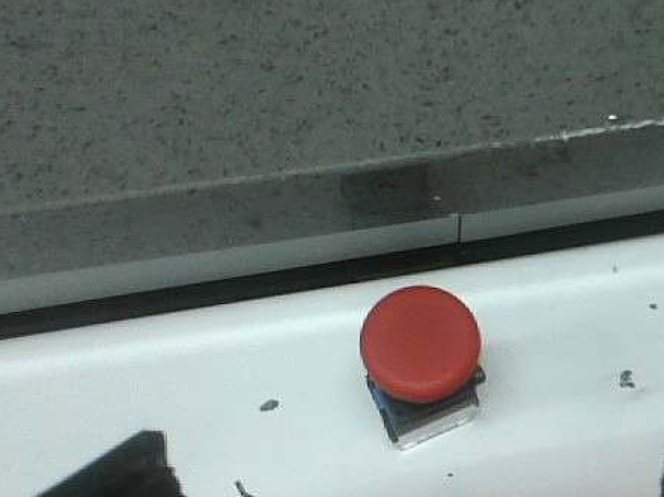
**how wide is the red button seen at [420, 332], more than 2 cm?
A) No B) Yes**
B) Yes

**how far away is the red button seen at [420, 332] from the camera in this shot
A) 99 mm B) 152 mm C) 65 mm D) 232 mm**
D) 232 mm

